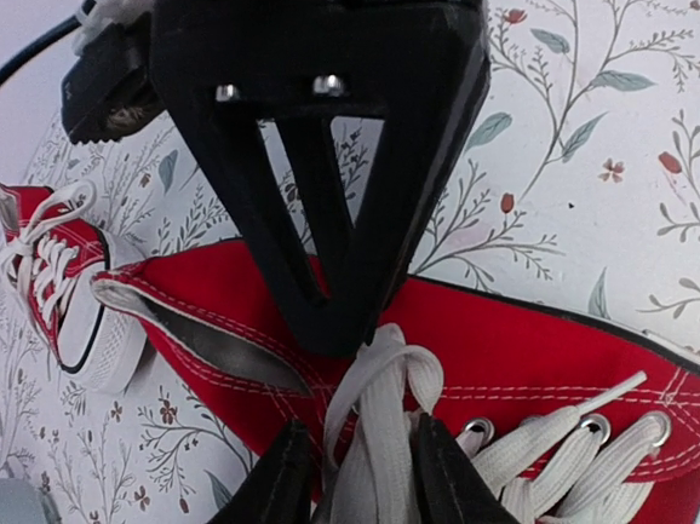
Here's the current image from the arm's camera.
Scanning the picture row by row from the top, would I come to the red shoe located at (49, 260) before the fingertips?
Yes.

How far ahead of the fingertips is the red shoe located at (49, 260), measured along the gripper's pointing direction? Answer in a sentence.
Looking down the gripper's axis, the fingertips are behind the red shoe located at (49, 260) by 11.7 cm.

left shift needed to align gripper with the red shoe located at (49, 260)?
Yes.

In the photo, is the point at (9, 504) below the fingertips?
Yes.

